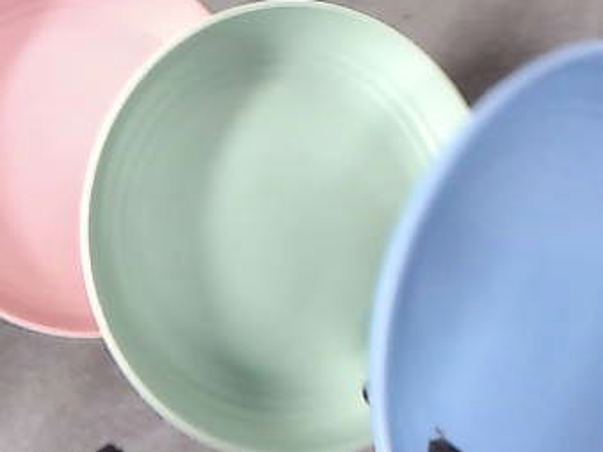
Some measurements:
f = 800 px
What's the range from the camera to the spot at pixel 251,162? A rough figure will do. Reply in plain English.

0.37 meters, roughly.

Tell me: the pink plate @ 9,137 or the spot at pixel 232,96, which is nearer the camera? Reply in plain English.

The spot at pixel 232,96 is the nearer one.

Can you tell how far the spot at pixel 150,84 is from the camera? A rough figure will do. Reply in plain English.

0.33 meters or so.

